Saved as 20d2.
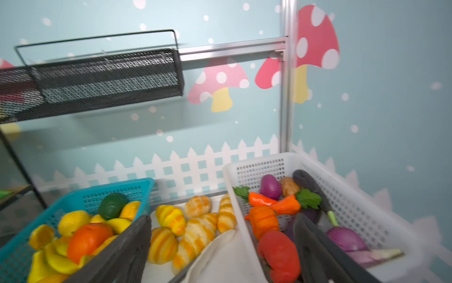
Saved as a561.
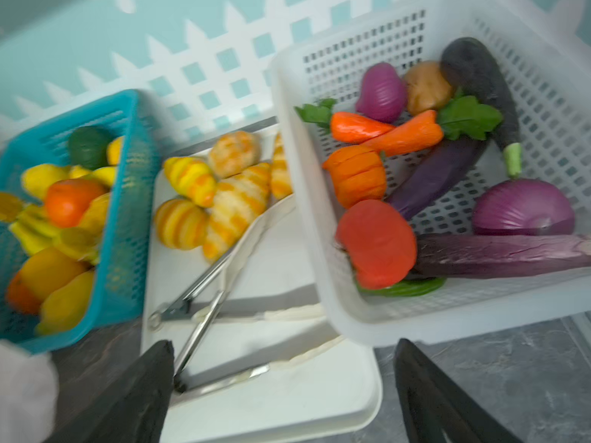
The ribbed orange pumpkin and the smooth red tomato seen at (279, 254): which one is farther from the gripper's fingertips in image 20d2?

ribbed orange pumpkin

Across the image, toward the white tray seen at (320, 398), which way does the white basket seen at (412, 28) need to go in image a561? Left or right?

left

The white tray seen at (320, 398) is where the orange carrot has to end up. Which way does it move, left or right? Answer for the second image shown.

left

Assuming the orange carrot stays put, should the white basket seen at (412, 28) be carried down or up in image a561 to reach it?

down

